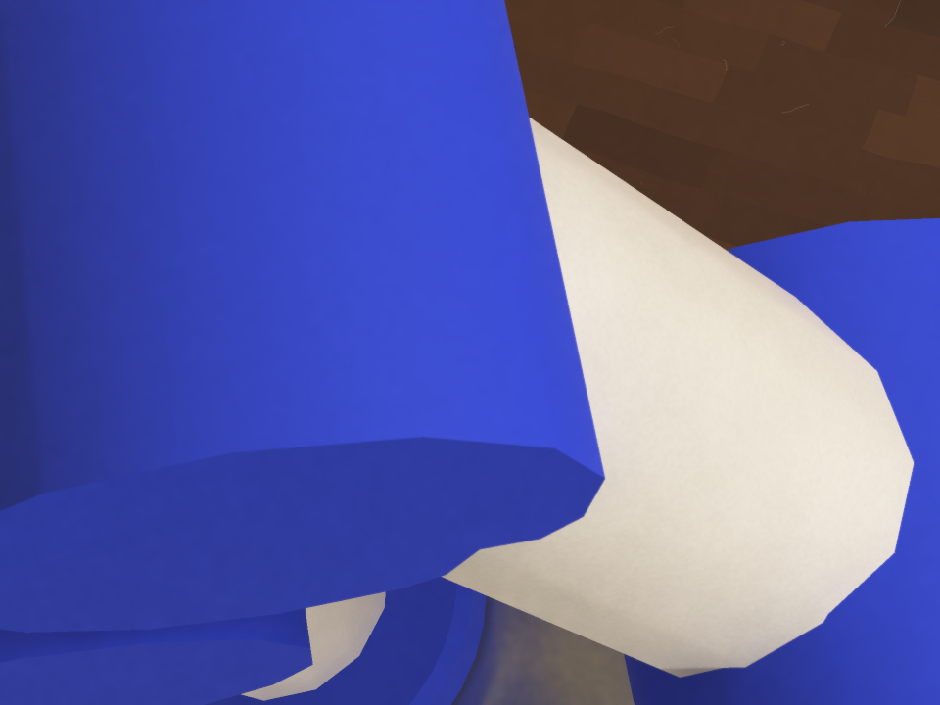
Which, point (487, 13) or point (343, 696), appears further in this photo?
point (343, 696)

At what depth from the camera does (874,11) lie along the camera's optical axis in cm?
50.3

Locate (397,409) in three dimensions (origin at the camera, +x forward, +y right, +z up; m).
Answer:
(0.156, -0.008, -0.006)

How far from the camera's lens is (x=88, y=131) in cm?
16.3

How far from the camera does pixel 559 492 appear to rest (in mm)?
190

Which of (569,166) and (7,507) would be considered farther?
(569,166)

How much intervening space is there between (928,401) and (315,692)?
0.229 m

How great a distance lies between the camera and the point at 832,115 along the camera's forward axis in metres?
0.494

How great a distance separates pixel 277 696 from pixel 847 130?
25.2 centimetres

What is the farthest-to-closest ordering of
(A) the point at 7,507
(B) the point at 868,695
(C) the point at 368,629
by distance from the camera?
(C) the point at 368,629
(B) the point at 868,695
(A) the point at 7,507

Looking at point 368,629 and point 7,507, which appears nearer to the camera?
point 7,507

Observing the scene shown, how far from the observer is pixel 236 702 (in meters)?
0.428

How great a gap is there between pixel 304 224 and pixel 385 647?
11.12 inches

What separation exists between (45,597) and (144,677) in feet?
0.248

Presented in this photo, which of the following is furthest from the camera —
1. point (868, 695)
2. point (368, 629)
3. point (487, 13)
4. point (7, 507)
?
point (368, 629)

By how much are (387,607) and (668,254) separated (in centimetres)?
23.3

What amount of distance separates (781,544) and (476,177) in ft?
0.282

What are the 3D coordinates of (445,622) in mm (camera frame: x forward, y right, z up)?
(426, -7, -76)

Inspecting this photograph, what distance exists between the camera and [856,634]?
239mm

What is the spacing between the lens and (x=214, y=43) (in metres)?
0.166

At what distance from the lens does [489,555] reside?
0.216 metres

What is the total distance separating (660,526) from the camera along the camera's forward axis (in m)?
0.218

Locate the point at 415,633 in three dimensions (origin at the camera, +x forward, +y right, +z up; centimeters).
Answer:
(42.7, -1.5, -7.9)
